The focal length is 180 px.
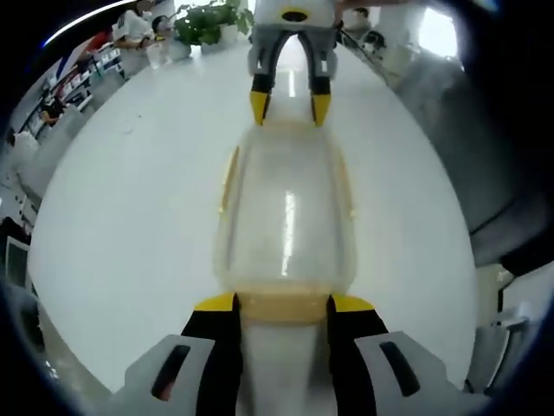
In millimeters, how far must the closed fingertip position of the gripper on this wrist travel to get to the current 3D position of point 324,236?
58

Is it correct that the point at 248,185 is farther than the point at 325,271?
Yes

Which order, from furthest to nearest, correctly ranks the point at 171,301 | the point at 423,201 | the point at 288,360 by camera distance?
1. the point at 423,201
2. the point at 171,301
3. the point at 288,360

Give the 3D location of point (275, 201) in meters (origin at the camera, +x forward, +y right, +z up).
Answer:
(0.175, -0.006, 0.007)

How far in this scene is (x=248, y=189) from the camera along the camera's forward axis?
182mm

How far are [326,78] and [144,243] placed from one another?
27.3 cm

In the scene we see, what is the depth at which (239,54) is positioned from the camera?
0.459m

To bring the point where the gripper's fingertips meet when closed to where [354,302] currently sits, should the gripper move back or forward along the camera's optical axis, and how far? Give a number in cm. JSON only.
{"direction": "back", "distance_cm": 3.7}

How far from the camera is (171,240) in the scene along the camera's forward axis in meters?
0.158

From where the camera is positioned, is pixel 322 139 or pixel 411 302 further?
pixel 322 139

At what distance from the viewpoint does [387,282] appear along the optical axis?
0.138m

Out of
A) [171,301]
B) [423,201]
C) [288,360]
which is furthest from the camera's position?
[423,201]

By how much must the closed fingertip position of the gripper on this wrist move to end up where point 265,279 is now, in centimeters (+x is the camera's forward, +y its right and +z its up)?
(0.6, -1.0, -0.3)

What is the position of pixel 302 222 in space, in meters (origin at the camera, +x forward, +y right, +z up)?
(0.164, 0.018, -0.012)

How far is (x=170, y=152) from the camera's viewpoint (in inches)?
8.48

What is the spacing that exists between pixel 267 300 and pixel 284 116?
0.235 metres

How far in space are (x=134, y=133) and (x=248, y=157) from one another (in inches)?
10.93

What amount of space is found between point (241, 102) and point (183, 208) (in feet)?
0.668

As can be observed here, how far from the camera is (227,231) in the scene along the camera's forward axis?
0.530ft

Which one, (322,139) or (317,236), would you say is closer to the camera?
(317,236)

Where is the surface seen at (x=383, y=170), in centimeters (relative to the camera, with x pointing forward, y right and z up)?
(19.7, 12.5, 4.7)

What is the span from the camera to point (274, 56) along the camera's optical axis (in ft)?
0.521

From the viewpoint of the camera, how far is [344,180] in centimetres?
18.7

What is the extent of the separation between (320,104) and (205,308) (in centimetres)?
21.7

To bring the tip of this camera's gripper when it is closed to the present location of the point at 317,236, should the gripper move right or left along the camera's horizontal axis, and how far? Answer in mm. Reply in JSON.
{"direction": "right", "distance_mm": 33}

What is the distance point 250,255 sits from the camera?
0.495 ft

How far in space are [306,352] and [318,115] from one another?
0.238 metres
